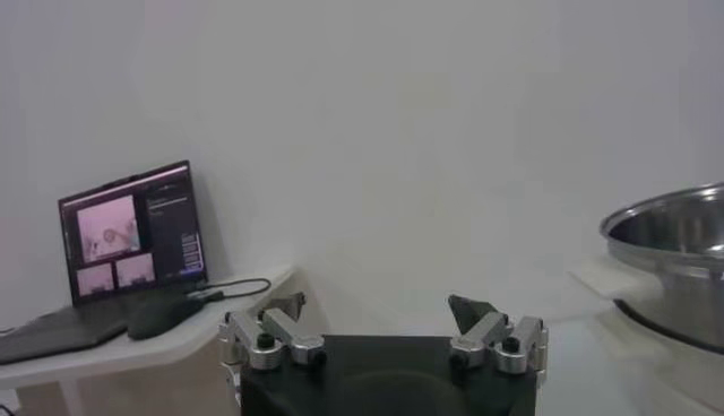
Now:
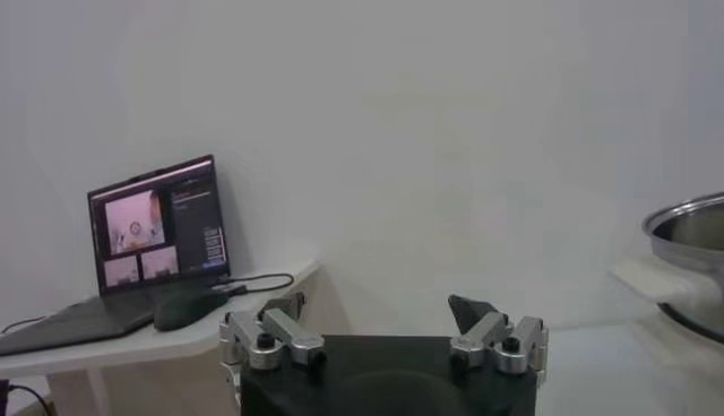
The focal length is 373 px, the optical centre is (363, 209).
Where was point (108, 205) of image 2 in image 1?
[80, 212]
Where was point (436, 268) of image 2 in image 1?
[412, 270]
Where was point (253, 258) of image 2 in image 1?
[230, 263]
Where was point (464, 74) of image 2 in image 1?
[436, 80]
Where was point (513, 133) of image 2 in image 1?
[483, 138]
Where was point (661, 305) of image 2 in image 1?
[616, 301]
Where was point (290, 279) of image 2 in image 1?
[267, 284]
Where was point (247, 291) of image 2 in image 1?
[224, 296]
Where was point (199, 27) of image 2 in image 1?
[173, 32]
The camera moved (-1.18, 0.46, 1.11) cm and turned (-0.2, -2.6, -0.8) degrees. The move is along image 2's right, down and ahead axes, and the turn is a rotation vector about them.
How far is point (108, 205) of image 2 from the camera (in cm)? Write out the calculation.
Same point in image 1: (80, 212)
Lens distortion: small
Without the rotation = (80, 212) rotated by (0.2, 2.6, 0.8) degrees = (106, 207)
Disparity in x = 106 − 108 = -2 px, too small to triangulate
Depth by eye ≈ 87.7 cm
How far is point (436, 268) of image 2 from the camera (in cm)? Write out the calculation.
Same point in image 1: (412, 270)
Lens distortion: small
Without the rotation = (412, 270) rotated by (0.2, 2.6, 0.8) degrees = (428, 270)
Disparity in x = 428 − 436 = -8 px, too small to triangulate
Depth by eye ≈ 69.6 cm
